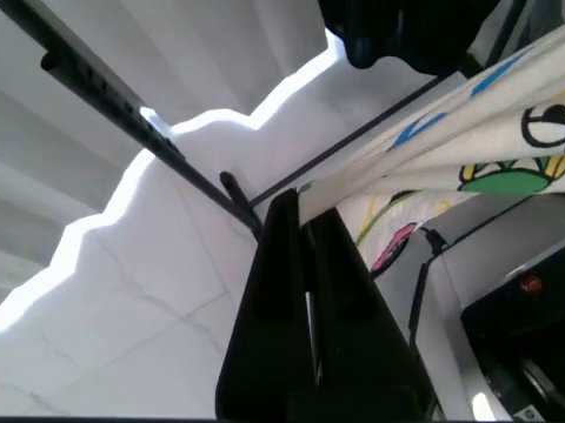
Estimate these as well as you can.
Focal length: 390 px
From where the picture was taken, the spot at pixel x=477, y=268 is about 0.696 m away.
Relative to the camera, the spot at pixel x=485, y=284 sits at a depth of 0.686 m.
Looking through the camera, the spot at pixel x=244, y=101 is about 1.054 m away.
The depth at the spot at pixel x=205, y=156 is 1.118 m.
The distance from the camera to the spot at pixel x=377, y=100 is 1.067 m.
In this image, the depth of the spot at pixel x=139, y=360 is roughly 0.993 m.
